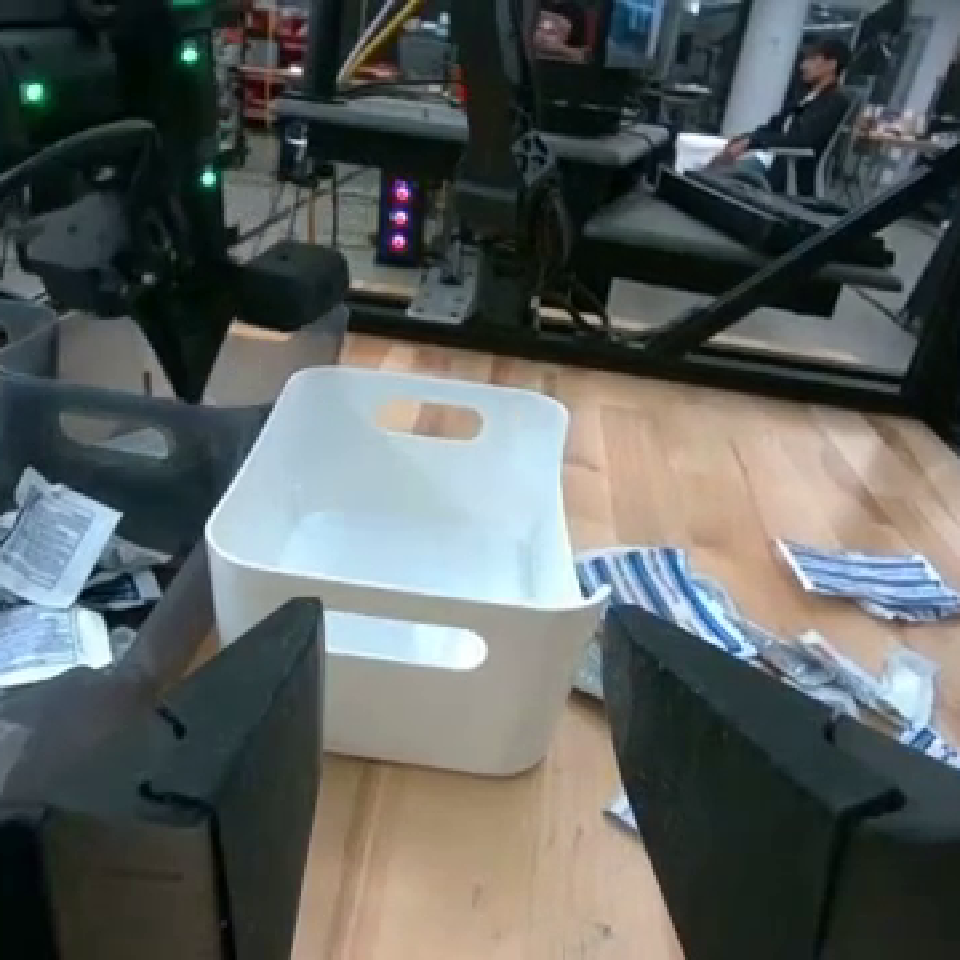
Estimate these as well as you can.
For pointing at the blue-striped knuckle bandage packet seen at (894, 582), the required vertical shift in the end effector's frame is down.
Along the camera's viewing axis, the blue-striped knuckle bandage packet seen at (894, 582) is 0.468 meters out.
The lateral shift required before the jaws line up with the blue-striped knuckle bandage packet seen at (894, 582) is 0.262 meters to the right.
